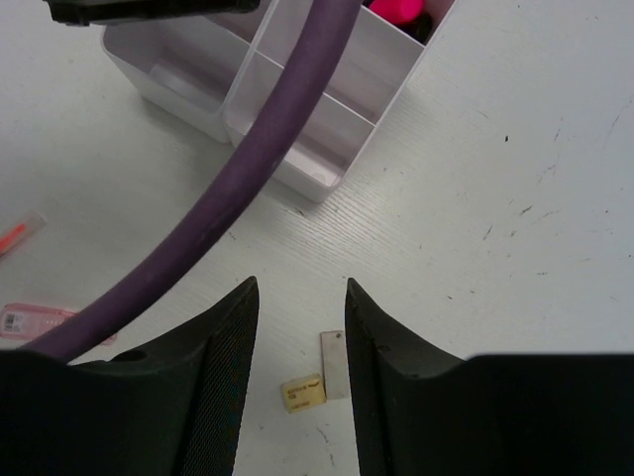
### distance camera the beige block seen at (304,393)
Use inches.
12.4 in

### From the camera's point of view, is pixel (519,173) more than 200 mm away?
yes

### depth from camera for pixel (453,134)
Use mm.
354 mm

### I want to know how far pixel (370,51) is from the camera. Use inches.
10.5 in

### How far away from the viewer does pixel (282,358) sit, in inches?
12.9 in

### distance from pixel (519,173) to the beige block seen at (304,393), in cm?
27.7 cm

